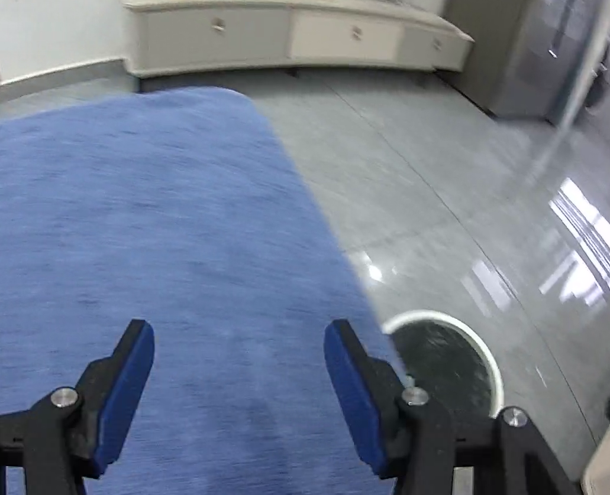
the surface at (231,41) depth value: 120 cm
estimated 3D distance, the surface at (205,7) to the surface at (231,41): 18 cm
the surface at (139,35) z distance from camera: 99 cm
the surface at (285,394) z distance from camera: 23 cm
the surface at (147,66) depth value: 111 cm
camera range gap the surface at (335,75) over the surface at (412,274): 74 cm
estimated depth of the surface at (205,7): 104 cm
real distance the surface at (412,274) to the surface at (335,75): 120 cm
